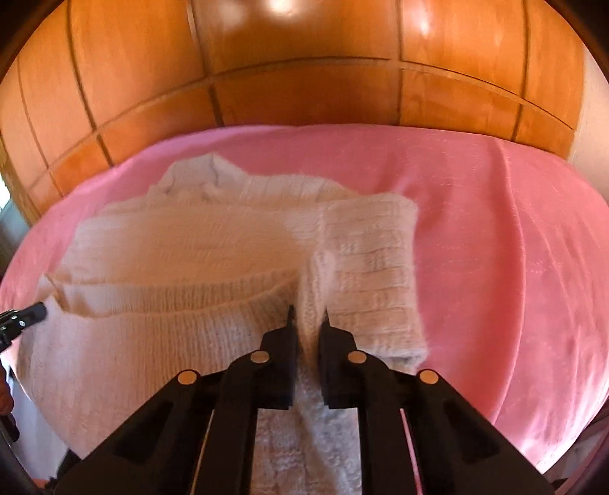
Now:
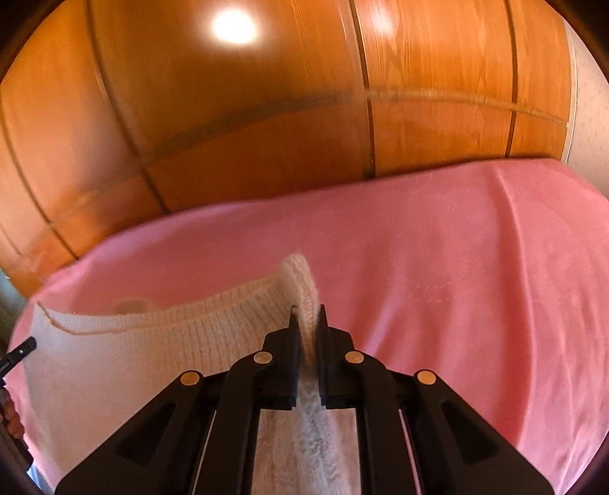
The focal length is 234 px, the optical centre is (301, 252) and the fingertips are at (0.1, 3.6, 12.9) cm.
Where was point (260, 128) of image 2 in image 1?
[313, 72]
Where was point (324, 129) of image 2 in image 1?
[363, 83]
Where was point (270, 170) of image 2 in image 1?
[316, 105]
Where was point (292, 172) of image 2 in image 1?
[334, 110]
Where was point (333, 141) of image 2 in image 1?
[370, 93]
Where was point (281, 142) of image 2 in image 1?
[328, 85]
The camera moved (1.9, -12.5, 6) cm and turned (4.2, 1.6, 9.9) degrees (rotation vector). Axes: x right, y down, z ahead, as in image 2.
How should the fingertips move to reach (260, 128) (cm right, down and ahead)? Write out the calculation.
Same point in image 1: (313, 72)
Lens distortion: too large to triangulate
Estimated depth ≈ 28.9 cm
Right of the camera ≈ -5.7 cm
Down from the camera ≈ -17.2 cm
Offset = (right, down, depth) − fingertips = (-5.7, -17.2, 28.9) − (0.1, 3.6, 12.9) = (-5.8, -20.8, 16.0) cm
Between the fingers? no
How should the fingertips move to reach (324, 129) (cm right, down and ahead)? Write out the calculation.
Same point in image 1: (363, 83)
Lens distortion: too large to triangulate
Estimated depth ≈ 29.6 cm
Right of the camera ≈ 3.3 cm
Down from the camera ≈ -17.2 cm
Offset = (right, down, depth) − fingertips = (3.3, -17.2, 29.6) − (0.1, 3.6, 12.9) = (3.2, -20.8, 16.7) cm
Between the fingers? no
